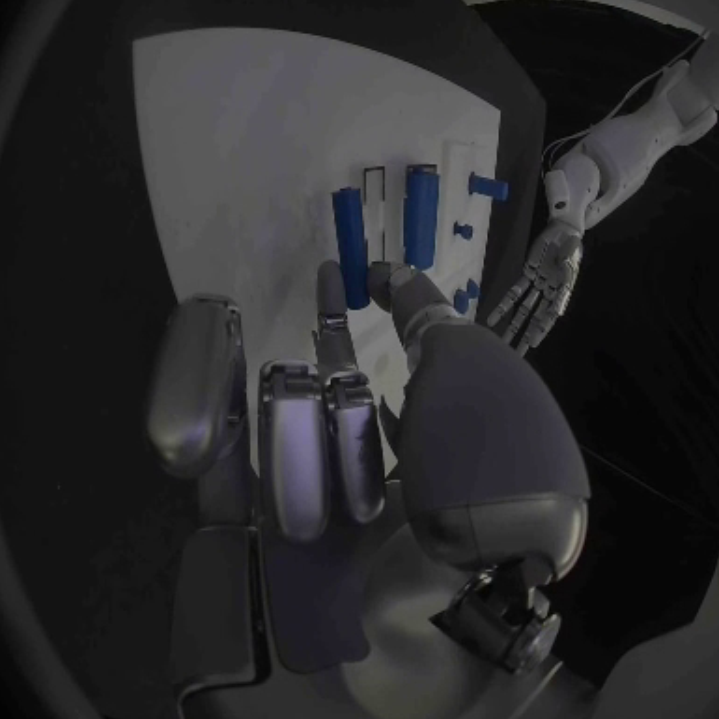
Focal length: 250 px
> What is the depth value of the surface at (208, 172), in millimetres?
92 millimetres or so.
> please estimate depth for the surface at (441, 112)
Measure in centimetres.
Looks like 17.5 centimetres.
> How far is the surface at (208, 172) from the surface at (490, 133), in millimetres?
That's roughly 329 millimetres.
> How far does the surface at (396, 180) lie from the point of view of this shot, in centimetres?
Around 15.7 centimetres.
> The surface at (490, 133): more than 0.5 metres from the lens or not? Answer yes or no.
No
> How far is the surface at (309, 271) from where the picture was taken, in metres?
I'd estimate 0.151 metres.
